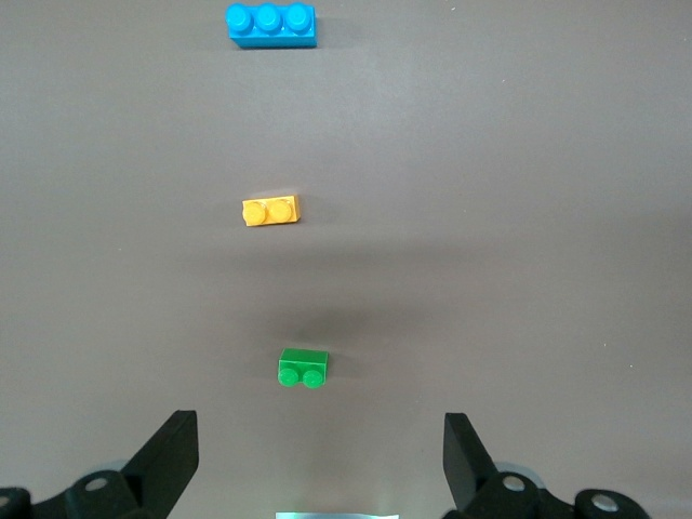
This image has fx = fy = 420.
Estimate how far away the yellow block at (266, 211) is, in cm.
51.0
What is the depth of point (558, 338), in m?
0.583
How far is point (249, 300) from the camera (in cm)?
57.4
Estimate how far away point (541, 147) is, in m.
0.518
